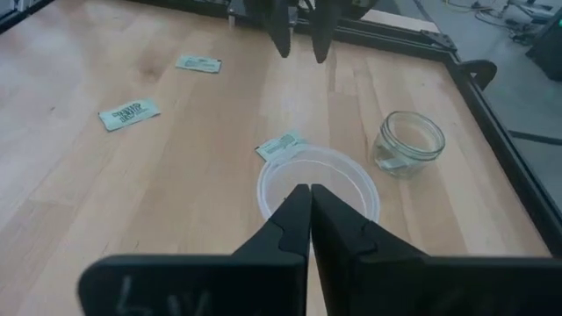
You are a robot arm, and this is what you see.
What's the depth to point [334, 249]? It's roughly 7.6 cm from the lens.
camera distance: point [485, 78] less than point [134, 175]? No.
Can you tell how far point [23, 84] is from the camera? Estimated at 34.3 cm.
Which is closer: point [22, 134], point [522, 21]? Point [22, 134], by the look of it.
